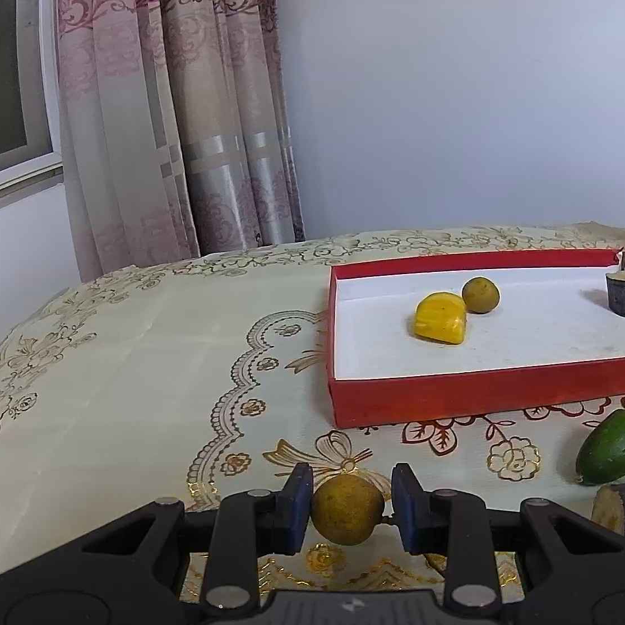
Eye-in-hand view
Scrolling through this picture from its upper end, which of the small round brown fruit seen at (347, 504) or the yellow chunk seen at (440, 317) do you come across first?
the yellow chunk
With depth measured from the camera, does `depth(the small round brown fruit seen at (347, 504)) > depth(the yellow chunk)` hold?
no
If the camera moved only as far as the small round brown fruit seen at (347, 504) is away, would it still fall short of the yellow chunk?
yes
